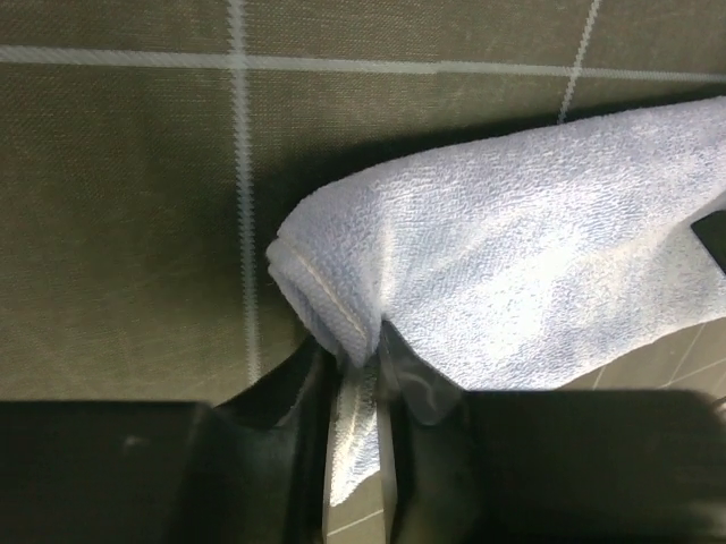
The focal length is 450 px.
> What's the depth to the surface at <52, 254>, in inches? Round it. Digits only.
4
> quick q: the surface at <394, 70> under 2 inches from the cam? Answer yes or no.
no
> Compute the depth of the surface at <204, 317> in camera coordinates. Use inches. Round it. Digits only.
5
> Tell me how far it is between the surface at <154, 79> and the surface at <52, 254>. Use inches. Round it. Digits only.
2
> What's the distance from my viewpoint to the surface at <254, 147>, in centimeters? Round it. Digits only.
11
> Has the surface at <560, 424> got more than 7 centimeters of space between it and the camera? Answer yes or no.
no
